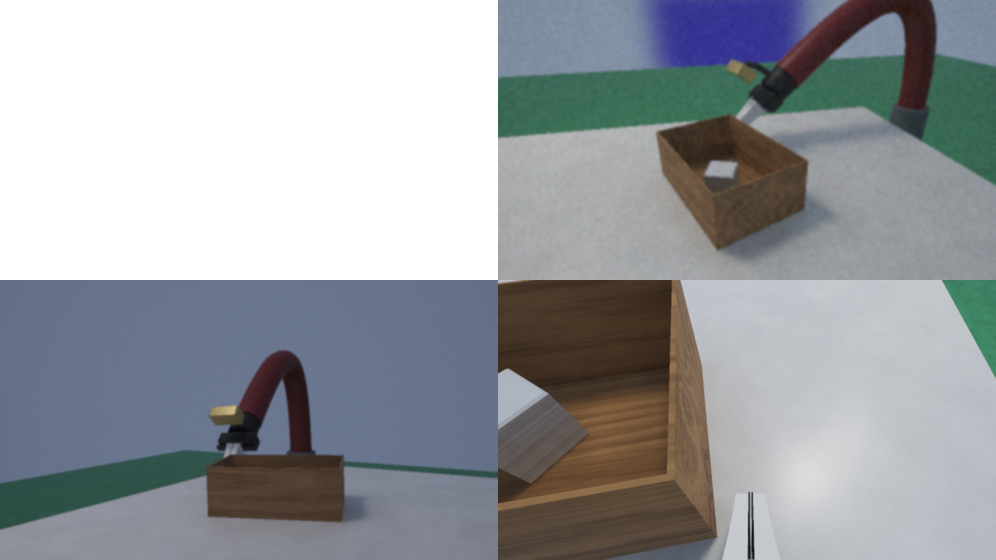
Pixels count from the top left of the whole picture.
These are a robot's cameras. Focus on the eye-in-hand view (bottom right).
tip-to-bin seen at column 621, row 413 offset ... left 10 cm; up 3 cm; forward 7 cm
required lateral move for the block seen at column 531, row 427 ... left
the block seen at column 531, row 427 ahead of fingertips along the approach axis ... 3 cm
